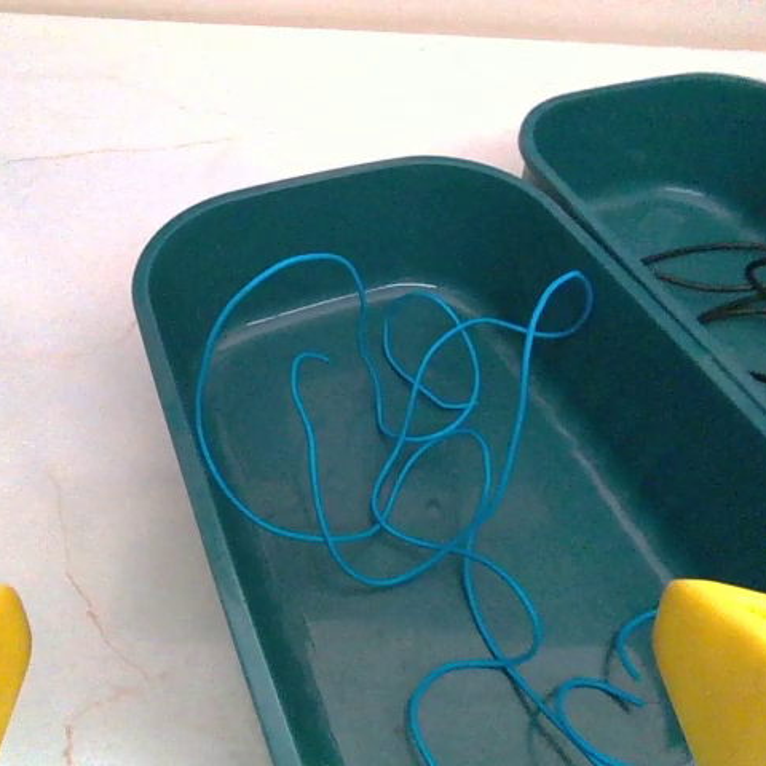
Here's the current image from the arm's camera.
Relative to the gripper, how far over to the left or right is the dark teal plastic tray seen at [650, 479]? Use cm. Format: JSON Count right as positive.
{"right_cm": 11.3}
What forward advance puts the fingertips level with the dark teal plastic tray seen at [650, 479]? Use cm. Format: JSON
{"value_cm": 11.8}
